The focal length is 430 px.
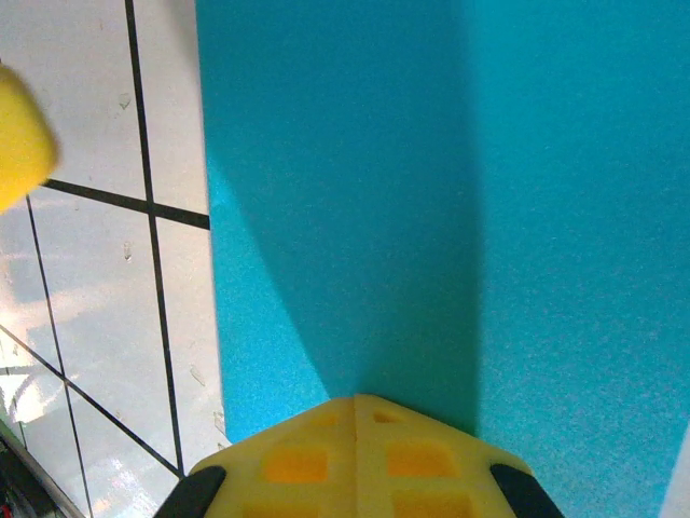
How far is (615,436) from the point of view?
2.50 inches

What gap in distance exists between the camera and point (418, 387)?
3.26 inches

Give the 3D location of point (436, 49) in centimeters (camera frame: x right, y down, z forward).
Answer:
(1.4, -3.3, 6.6)

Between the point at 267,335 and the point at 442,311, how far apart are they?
0.05 m

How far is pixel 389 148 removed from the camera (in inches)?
2.93

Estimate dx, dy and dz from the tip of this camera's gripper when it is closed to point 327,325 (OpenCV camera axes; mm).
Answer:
(-6, -21, 0)

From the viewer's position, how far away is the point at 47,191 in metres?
0.17

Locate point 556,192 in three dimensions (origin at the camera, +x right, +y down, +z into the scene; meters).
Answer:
(0.030, -0.010, 0.060)

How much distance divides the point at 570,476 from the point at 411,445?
2.6 cm

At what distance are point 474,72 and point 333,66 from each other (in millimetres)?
27

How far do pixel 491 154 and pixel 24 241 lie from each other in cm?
22.0

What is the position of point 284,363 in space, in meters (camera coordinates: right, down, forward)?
(-0.015, 0.025, 0.105)

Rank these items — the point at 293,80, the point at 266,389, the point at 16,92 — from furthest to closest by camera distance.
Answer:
the point at 266,389
the point at 293,80
the point at 16,92

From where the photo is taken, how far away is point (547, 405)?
0.225 ft

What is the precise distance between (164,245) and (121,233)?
2.5cm

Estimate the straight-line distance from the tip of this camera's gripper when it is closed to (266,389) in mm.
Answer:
29

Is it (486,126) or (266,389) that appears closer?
(486,126)

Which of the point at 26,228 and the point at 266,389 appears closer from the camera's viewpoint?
the point at 266,389

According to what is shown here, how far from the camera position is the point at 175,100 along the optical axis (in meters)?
0.11

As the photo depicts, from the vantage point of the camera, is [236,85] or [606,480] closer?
[606,480]

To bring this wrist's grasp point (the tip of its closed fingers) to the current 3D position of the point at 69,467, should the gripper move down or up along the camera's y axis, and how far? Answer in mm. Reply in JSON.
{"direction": "down", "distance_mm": 84}

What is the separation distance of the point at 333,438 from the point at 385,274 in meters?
0.03

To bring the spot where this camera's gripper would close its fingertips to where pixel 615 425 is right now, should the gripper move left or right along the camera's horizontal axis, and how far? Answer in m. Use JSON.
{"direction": "right", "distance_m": 0.038}

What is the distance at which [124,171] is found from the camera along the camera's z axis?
0.13 meters

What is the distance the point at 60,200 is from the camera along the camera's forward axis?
0.16 metres

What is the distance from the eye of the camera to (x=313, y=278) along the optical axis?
0.305 ft

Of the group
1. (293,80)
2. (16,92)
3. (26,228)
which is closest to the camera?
(16,92)
